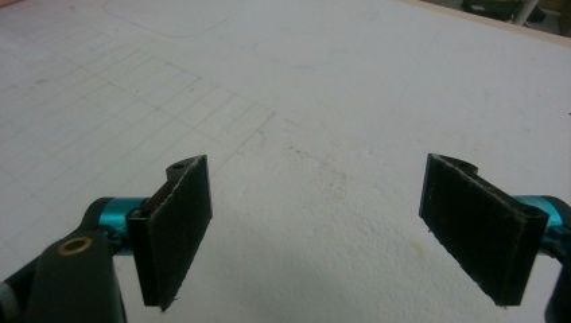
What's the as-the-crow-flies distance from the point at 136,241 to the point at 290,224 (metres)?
0.108 m.
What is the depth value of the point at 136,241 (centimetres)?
6.5 cm.
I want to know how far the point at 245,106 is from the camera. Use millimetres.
228 mm.
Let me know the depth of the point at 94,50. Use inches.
10.8 in.
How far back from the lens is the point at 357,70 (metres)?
0.264 m.
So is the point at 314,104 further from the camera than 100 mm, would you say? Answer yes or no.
Yes.
